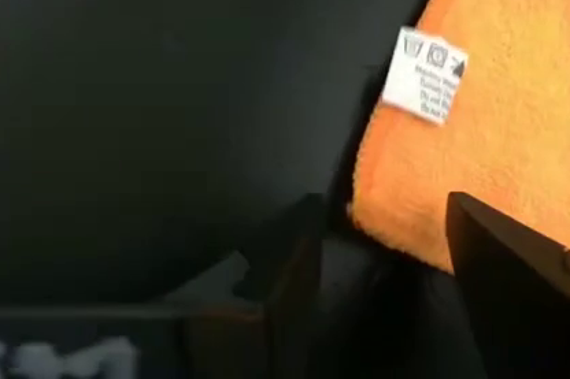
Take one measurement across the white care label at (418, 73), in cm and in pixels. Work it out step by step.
Physical size ≈ 1.9 cm
Edges: (390, 64), (457, 86)
Size in pixels = √((457 − 390)² + (86 − 64)²) = 71 px
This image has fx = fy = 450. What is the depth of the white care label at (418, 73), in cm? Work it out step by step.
Distance from the camera = focal length × physical size / size in pixels = 450 × 1.9 / 71 = 12.0 cm
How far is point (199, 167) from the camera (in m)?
0.109
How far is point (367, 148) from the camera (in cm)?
11.5
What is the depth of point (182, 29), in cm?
11.7
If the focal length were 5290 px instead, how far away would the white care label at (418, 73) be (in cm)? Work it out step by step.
Distance from the camera = focal length × physical size / size in pixels = 5290 × 1.9 / 71 = 141.6 cm
